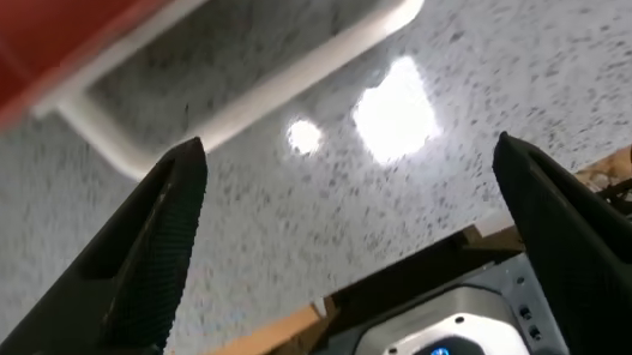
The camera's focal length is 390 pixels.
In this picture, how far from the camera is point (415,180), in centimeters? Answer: 21.8 cm
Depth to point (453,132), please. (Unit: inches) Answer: 8.1 in
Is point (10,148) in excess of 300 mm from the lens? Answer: no
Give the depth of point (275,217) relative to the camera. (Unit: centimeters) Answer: 22.1 cm
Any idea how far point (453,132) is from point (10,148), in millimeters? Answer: 226 mm
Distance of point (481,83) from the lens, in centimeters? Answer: 19.6 cm
